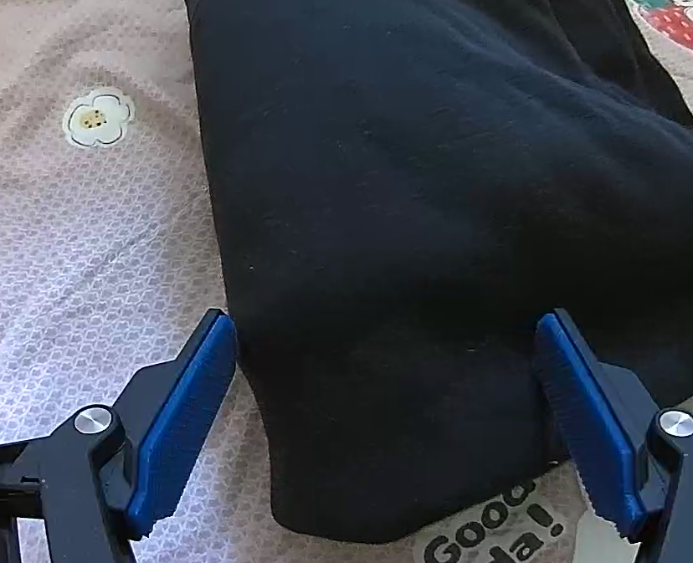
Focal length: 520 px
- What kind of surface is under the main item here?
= It is a pale pinkish, textured fabric with printed pictures and lettering.
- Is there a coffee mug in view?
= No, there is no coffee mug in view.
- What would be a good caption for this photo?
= A robot gripper with blue pads reaches over a piece of dark cloth.
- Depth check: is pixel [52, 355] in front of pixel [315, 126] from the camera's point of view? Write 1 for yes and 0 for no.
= 0
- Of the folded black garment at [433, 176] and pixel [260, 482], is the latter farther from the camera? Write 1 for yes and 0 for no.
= 1
